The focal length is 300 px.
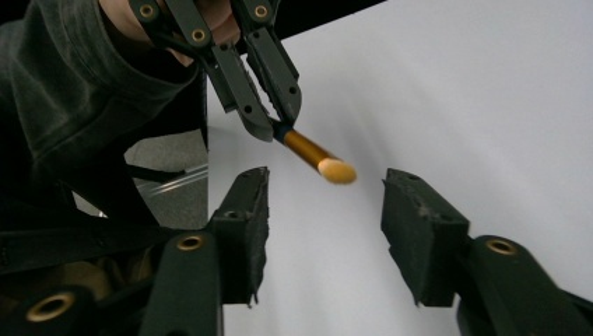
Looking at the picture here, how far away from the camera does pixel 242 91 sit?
0.410ft

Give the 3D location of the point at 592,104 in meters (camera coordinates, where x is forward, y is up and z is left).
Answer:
(0.248, 0.053, -0.244)

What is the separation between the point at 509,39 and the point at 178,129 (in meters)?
1.064

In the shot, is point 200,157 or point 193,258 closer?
point 193,258

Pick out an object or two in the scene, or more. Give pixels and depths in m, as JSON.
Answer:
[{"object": "held brush", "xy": [336, 170], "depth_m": 0.077}]

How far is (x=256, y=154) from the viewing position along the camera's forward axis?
329mm

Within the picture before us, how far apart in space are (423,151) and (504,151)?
6.1cm

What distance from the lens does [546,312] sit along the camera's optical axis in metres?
0.048

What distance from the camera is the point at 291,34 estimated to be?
1.826ft

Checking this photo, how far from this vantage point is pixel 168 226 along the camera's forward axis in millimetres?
1096

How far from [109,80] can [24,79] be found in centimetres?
7.9

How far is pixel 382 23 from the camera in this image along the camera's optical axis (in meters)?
0.430

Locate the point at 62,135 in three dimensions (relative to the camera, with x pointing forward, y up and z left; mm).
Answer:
(274, 31, 212)

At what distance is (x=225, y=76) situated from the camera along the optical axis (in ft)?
0.422

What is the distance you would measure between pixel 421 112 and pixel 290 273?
19.8 centimetres

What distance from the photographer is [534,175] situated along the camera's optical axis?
0.223m

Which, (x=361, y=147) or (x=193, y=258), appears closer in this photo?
(x=193, y=258)

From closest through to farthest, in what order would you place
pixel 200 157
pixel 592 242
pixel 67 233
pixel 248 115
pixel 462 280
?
pixel 462 280 < pixel 248 115 < pixel 592 242 < pixel 67 233 < pixel 200 157
